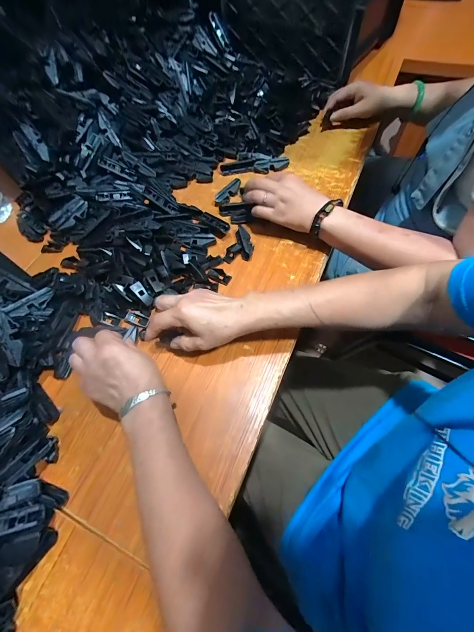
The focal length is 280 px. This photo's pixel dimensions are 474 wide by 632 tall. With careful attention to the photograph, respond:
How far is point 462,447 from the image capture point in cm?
22.8

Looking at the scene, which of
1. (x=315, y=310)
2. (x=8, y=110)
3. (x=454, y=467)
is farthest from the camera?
(x=8, y=110)

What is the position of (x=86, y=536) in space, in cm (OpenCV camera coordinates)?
(-17.5, 25.5, 32.1)

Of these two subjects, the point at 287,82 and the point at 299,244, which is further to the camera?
the point at 287,82

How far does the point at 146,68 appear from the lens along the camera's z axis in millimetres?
608

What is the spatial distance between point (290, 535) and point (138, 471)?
23.5cm

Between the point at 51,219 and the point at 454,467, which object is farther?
the point at 51,219

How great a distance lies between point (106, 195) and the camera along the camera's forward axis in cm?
54.2

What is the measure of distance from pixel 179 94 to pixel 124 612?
2.855 ft

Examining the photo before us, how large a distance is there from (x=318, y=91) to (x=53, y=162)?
2.031 feet

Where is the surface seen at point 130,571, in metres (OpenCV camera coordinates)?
(-0.116, 0.279, 0.303)

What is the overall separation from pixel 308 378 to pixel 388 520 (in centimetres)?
26.5

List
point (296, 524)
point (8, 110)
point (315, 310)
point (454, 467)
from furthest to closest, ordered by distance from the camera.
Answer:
point (8, 110)
point (296, 524)
point (315, 310)
point (454, 467)

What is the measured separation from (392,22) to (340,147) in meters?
0.529

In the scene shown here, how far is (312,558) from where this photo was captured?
33.2cm

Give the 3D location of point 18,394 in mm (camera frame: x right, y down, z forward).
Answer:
(-275, 99, 349)

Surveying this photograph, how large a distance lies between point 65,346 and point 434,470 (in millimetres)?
474

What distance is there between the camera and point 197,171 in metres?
0.584

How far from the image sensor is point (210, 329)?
1.124ft

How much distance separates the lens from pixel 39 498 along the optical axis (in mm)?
324

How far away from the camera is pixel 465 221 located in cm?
35.4

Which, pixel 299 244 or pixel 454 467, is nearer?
pixel 454 467

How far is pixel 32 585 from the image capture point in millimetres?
306
